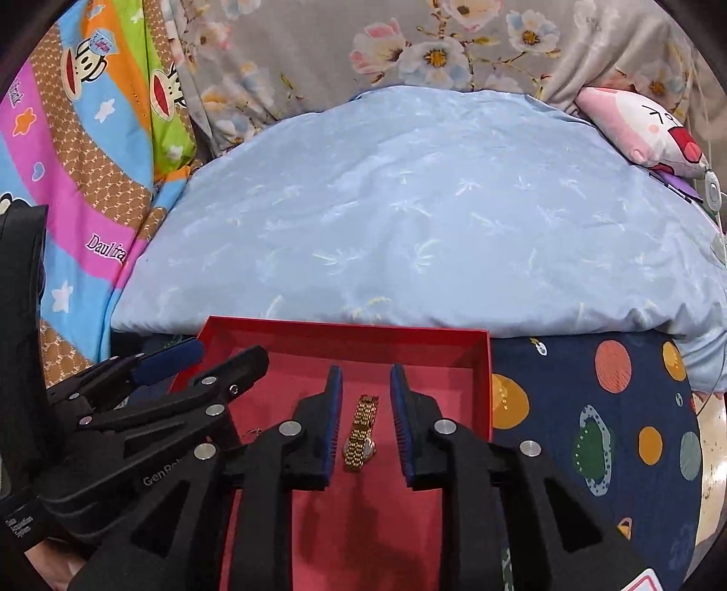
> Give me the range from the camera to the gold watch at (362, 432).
Close to 185 millimetres.
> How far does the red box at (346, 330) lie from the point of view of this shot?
It's roughly 203 millimetres from the lens.
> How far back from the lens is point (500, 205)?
The depth is 292 millimetres.
